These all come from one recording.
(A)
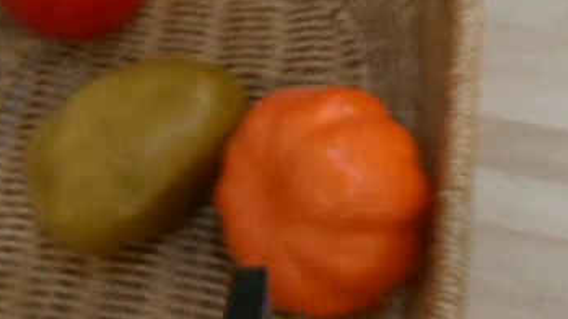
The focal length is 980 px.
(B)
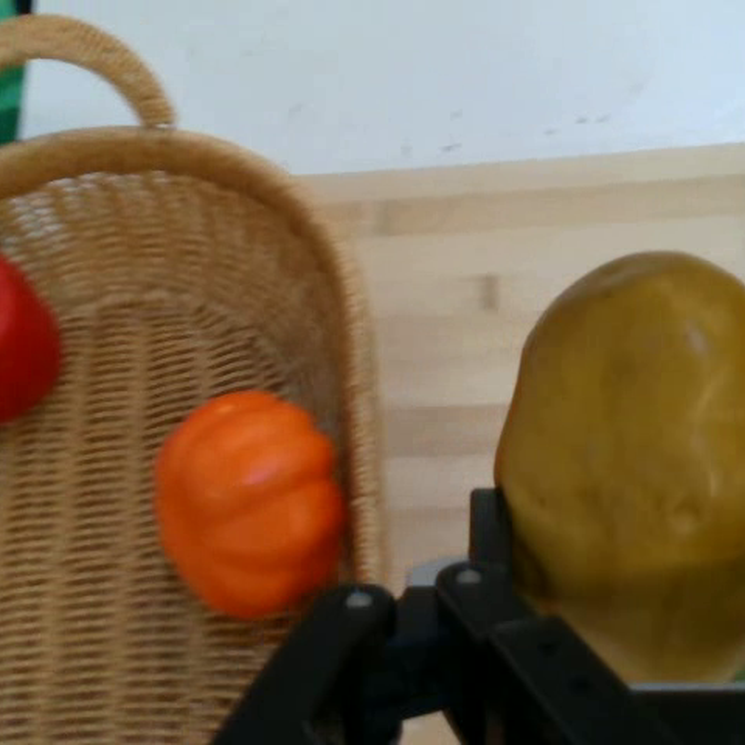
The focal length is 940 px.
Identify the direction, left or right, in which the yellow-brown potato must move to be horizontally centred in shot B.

Left.

